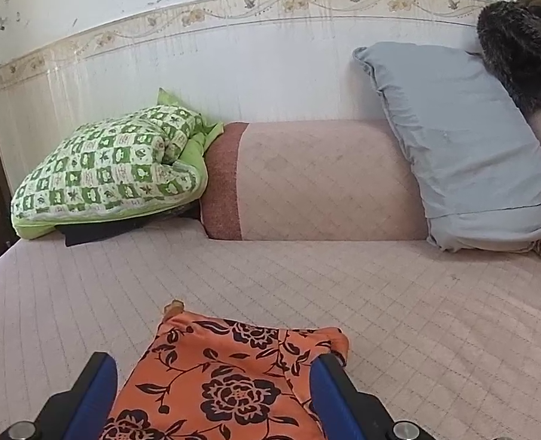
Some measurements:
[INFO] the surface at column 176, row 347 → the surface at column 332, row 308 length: 25 centimetres
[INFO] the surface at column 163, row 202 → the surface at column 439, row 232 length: 54 centimetres
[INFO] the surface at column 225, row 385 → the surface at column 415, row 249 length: 50 centimetres
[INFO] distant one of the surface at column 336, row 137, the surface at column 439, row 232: The surface at column 336, row 137
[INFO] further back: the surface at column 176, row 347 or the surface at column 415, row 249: The surface at column 415, row 249
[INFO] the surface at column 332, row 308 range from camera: 56 centimetres
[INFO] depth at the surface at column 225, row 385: 36 centimetres
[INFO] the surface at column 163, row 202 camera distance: 74 centimetres
